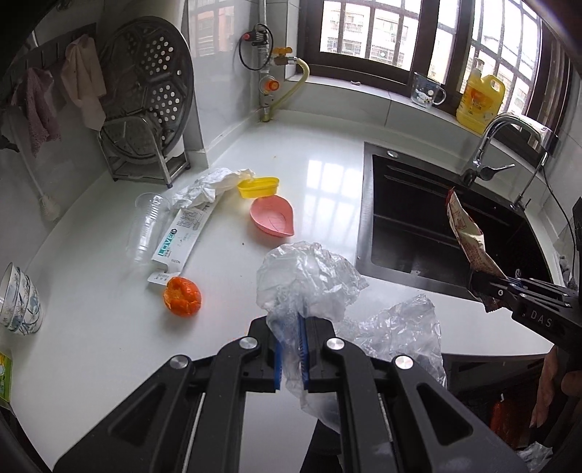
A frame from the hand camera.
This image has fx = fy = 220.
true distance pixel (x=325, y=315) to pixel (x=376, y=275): 22.3 centimetres
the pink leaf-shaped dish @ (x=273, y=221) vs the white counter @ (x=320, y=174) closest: the pink leaf-shaped dish
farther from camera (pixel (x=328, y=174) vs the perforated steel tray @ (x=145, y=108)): pixel (x=328, y=174)
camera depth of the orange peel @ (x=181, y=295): 22.5 centimetres
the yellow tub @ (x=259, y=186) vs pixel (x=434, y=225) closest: the yellow tub @ (x=259, y=186)
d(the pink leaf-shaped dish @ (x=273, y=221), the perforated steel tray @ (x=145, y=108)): 32.0 centimetres
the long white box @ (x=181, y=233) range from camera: 29.6 centimetres
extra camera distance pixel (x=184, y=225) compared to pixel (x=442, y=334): 7.2 centimetres
